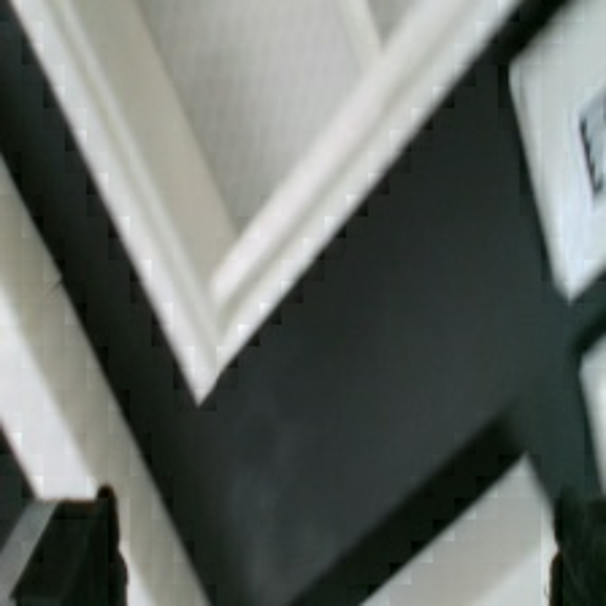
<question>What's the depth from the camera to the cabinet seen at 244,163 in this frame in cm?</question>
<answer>17.2</answer>
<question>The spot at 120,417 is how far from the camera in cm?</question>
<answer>19.2</answer>
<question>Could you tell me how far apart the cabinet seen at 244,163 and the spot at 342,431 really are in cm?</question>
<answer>8.1</answer>
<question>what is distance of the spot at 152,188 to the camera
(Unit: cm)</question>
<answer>11.9</answer>
